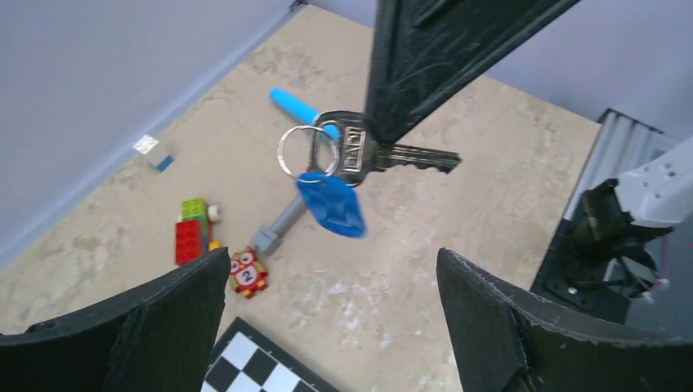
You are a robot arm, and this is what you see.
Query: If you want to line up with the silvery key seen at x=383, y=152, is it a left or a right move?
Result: right
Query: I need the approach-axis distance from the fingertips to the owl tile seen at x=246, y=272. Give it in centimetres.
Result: approximately 18.8 centimetres
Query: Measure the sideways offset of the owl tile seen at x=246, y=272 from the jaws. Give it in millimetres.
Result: 150 millimetres left
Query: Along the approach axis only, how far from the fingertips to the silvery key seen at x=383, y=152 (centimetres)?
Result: approximately 1.0 centimetres
